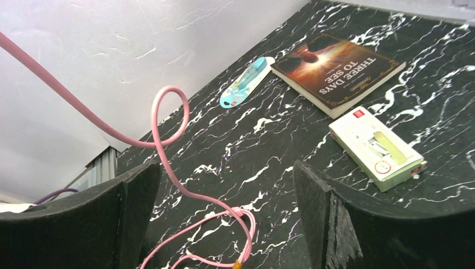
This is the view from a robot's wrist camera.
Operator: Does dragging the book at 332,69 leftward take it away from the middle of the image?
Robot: no
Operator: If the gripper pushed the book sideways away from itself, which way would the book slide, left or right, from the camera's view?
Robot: right
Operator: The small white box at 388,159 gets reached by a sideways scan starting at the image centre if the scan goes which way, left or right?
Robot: right
